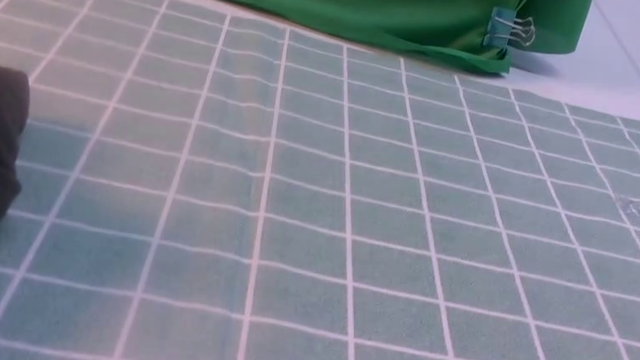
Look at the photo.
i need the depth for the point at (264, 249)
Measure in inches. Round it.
15 in.

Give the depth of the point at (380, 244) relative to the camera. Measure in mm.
418 mm.

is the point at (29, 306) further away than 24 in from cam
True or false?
False.

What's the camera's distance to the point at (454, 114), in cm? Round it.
59 cm.

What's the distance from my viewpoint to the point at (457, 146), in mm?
543 mm.

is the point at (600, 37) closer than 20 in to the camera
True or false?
False.

